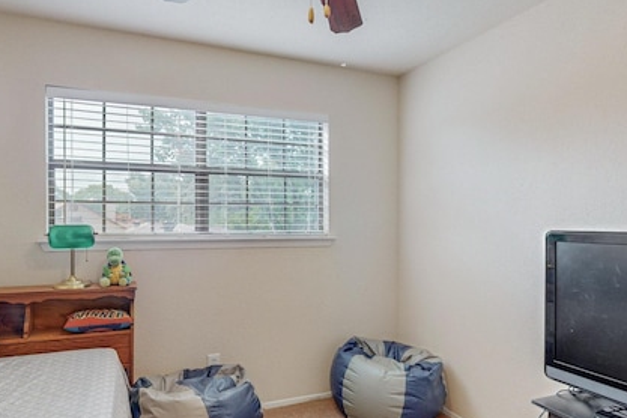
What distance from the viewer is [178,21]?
8.05 ft

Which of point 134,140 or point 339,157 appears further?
point 339,157

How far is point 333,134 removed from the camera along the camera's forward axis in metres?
3.29

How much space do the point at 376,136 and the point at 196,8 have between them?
172cm

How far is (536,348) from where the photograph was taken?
2404 millimetres

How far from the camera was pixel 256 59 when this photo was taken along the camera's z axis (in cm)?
300

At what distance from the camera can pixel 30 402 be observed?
1.47m

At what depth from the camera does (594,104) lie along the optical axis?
220 cm

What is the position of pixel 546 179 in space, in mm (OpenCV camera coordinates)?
(1235, -155, 2411)

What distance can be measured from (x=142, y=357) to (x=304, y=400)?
125 cm

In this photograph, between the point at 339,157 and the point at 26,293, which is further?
the point at 339,157

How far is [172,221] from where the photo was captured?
2.75 meters

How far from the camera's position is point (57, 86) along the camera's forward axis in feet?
7.91

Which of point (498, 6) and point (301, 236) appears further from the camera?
point (301, 236)

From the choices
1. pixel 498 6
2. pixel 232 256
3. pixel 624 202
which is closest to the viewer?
pixel 624 202

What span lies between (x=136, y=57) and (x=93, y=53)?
250 mm

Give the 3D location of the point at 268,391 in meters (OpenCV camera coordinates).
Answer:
(-0.34, 1.32, 2.98)

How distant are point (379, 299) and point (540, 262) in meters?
1.33

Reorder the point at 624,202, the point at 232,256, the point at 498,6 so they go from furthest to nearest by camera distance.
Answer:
the point at 232,256 → the point at 498,6 → the point at 624,202

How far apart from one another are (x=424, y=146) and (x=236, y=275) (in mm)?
1704

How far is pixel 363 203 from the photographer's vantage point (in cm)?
340

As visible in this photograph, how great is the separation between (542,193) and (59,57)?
114 inches

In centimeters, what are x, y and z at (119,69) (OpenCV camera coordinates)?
(-124, -88, 256)
